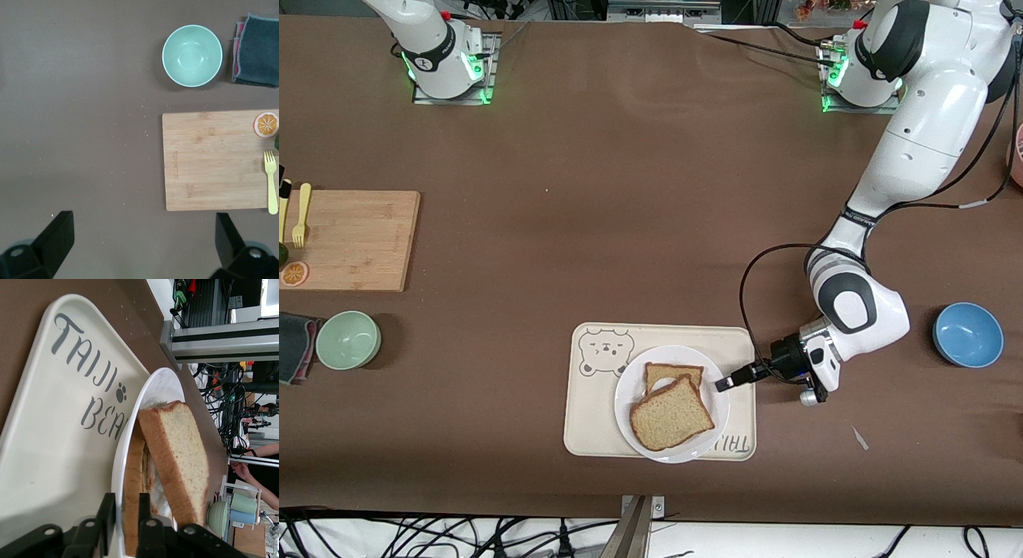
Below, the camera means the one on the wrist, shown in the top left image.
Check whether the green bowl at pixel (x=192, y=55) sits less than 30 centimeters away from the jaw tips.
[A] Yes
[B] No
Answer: B
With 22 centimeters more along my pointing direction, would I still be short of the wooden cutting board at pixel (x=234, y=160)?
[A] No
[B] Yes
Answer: B
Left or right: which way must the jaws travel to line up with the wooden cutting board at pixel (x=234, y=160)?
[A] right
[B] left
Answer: A
